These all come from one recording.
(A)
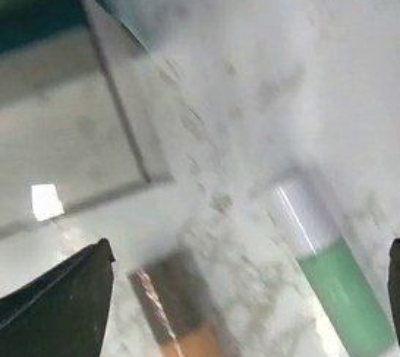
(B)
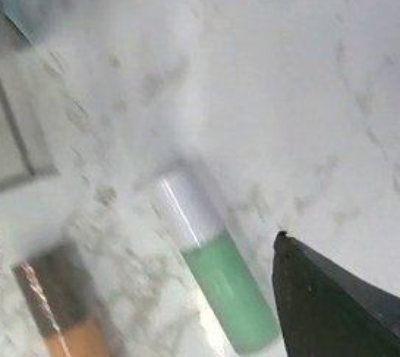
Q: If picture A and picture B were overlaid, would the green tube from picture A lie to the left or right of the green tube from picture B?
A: Right
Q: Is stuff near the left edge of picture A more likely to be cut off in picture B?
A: Yes
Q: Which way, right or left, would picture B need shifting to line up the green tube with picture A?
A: Right
